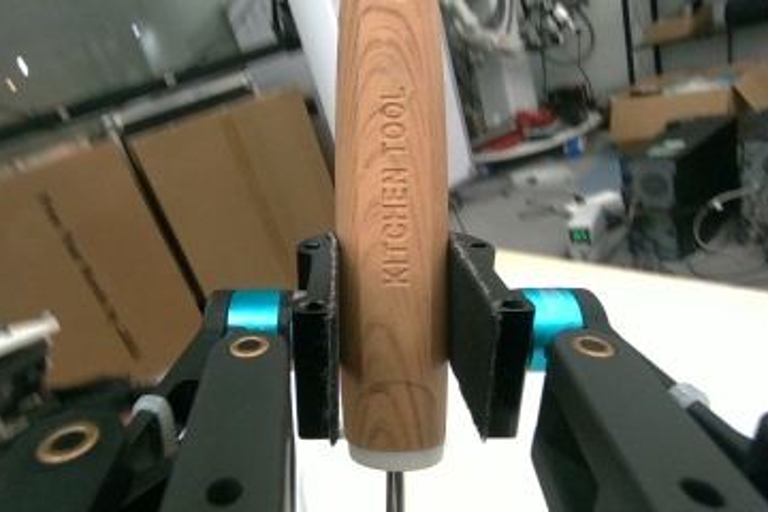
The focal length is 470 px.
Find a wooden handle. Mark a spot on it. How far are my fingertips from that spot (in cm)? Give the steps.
Where the fingertips would meet: at (379, 282), depth: about 11.2 cm
Wooden handle: at (391, 144), depth: about 8.2 cm
Forward = object depth - fingertip depth = 8.2 - 11.2 = -3.0 cm
Right of the fingertips: about 0.0 cm
Down from the fingertips: about -2.6 cm
Straight-line distance = sqrt(forward^2 + right^2 + down^2) = sqrt((-3.0)^2 + 0.0^2 + (-2.6)^2) = 4.0 cm
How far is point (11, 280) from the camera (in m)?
1.672
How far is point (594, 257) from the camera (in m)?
1.643
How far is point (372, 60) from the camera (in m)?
0.083
